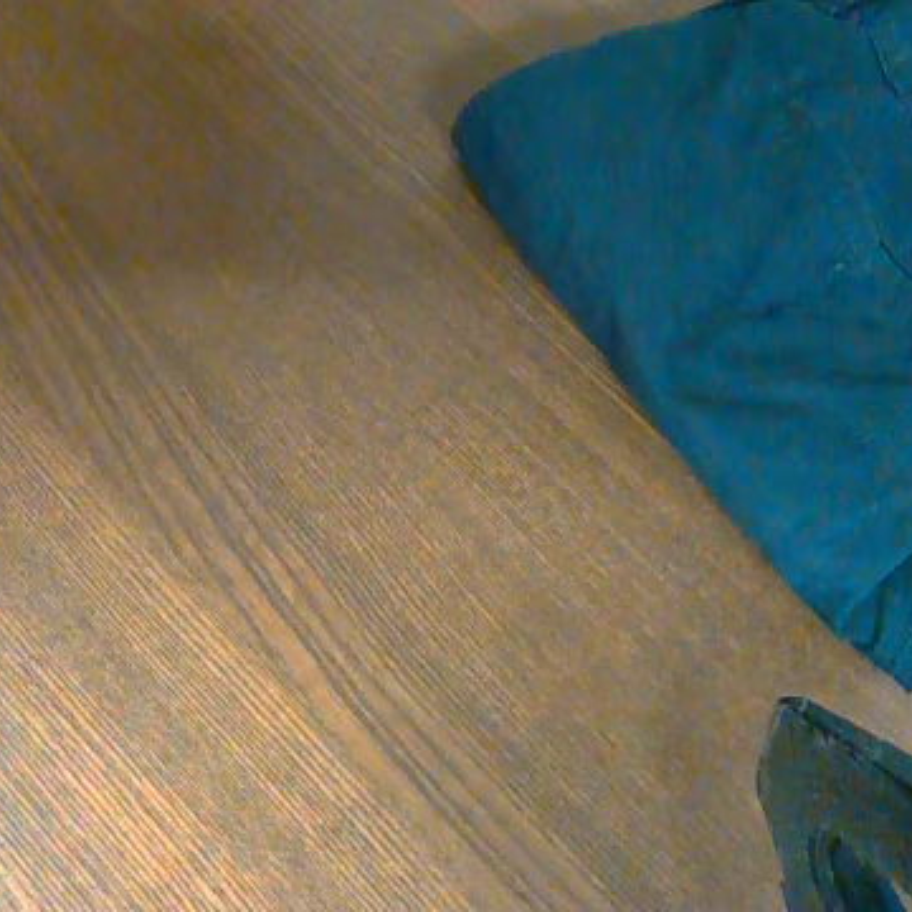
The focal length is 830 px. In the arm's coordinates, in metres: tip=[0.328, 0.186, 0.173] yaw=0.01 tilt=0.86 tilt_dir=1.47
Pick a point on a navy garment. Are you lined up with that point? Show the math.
Navy garment: pixel (870, 305)
Where the gripper would land, going straight down: (289, 783)
Error right in the picture ≈ 0.217 m
Error up in the picture ≈ 0.176 m
Picture right, in the arm's axes = (cos(yaw), sin(yaw)) = (cos(0.01), sin(0.01)) = (1.000, 0.010)
Picture up, in the arm's axes = (-sin(yaw), cos(yaw)) = (-0.010, 1.000)
Move = error right × picture right + error up × picture up = 0.217 × (1.000, 0.010) + 0.176 × (-0.010, 1.000) = (0.215, 0.178) m
Goal = tip + move = (0.328, 0.186) + (0.215, 0.178) = (0.543, 0.364) m
Distance to move = √(0.215² + 0.178²) = 0.279 m
Lined up (within 0.02 m)? 0.279 ≥ 0.02, so no
